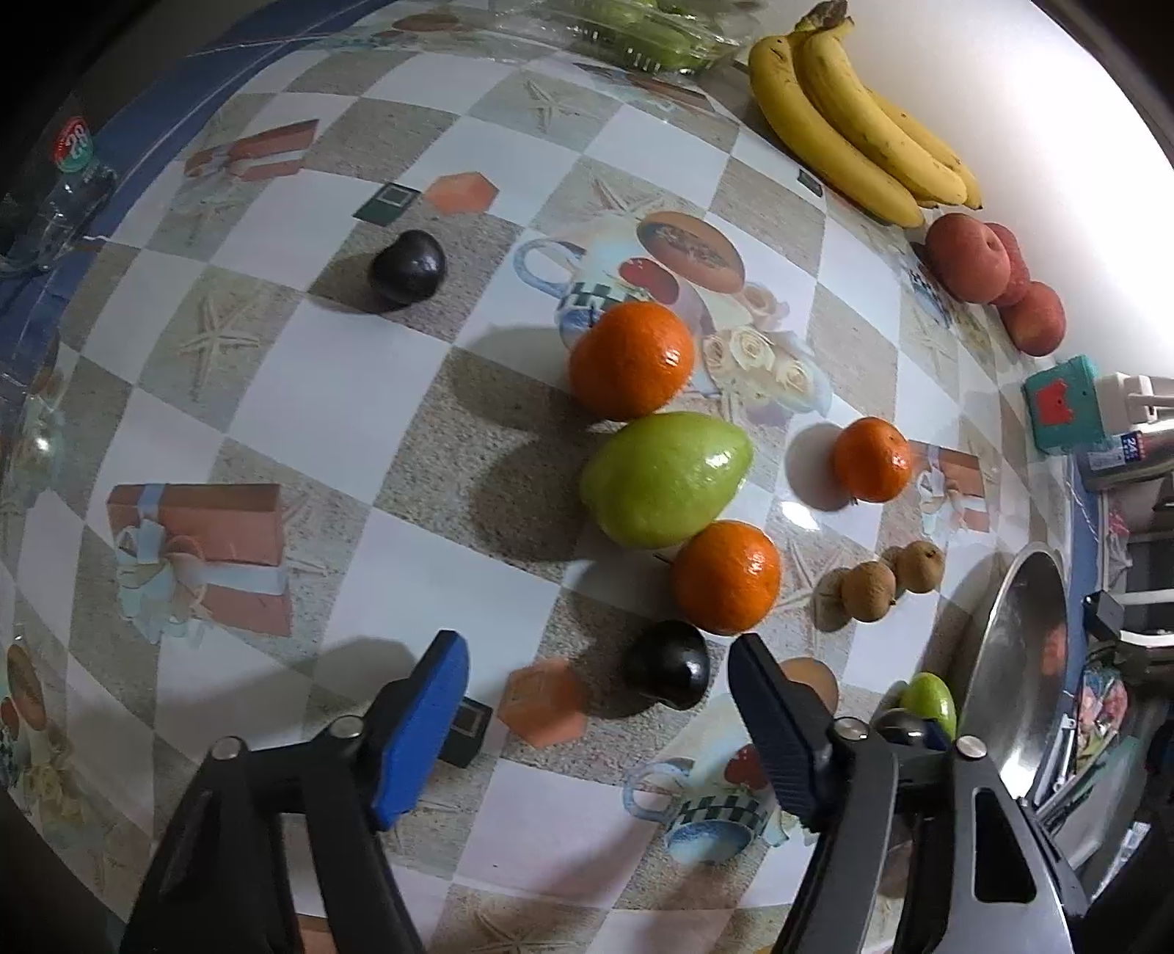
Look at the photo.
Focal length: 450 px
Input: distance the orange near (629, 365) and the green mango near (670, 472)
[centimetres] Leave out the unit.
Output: 3
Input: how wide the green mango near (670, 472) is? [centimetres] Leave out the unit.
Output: 5
